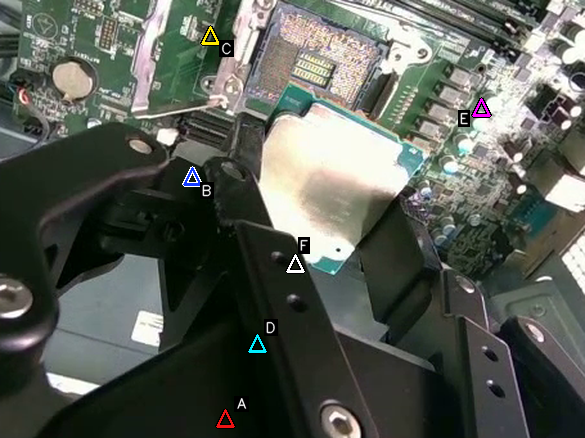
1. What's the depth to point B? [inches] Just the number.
4.5
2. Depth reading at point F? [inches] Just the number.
3.5
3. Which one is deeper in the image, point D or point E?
point E
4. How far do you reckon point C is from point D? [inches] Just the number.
8.2
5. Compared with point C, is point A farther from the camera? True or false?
false
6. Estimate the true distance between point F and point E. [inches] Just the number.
8.6
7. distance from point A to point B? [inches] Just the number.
2.4
